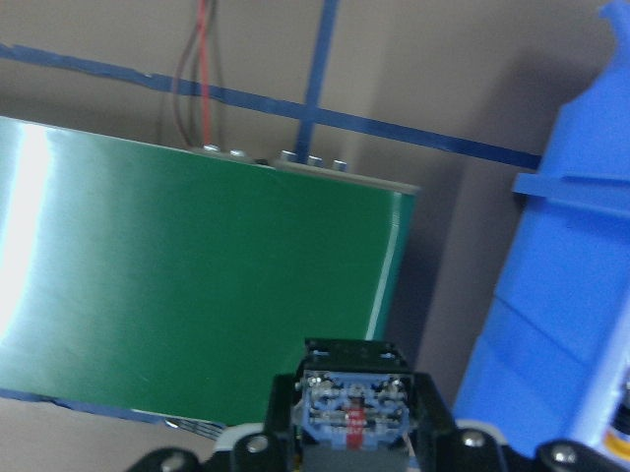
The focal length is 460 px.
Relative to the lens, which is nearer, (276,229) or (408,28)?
(276,229)

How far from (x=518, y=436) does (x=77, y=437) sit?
0.31 meters

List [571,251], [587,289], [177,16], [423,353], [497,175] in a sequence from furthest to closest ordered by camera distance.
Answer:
1. [423,353]
2. [497,175]
3. [177,16]
4. [571,251]
5. [587,289]

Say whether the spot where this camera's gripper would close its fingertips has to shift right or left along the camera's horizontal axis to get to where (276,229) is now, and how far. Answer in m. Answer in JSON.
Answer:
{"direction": "left", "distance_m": 0.034}

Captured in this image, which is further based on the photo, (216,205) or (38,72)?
(38,72)

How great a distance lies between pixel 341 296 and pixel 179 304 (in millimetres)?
89

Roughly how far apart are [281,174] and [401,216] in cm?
6.9

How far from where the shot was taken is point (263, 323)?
0.26 m

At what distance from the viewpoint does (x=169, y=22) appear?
0.29 m

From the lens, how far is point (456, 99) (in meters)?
0.31

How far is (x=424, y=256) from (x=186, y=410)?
0.18 metres

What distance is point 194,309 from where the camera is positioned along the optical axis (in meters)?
0.25

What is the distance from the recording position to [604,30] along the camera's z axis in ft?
0.99

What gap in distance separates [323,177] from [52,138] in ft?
0.47

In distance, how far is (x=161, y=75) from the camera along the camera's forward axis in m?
0.30

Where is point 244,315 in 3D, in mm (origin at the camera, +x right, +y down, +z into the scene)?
(-40, 44, 255)

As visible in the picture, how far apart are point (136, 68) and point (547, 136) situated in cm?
27.8

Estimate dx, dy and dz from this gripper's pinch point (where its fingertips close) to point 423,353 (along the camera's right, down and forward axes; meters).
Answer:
(0.067, 0.029, 0.177)

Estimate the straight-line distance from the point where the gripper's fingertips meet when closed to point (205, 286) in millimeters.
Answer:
121

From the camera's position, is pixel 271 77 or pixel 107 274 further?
pixel 271 77

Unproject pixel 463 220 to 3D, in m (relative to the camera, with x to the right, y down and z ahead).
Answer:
(0.102, -0.011, 0.320)

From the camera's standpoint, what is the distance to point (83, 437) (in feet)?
1.13

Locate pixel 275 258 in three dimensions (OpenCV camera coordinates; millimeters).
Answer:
(-23, 12, 250)

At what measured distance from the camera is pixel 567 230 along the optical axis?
25.5cm

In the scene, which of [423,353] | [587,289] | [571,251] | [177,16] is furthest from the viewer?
[423,353]

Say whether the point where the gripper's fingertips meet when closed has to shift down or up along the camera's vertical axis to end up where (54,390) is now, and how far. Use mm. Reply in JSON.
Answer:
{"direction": "down", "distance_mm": 30}

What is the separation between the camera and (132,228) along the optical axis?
0.804ft
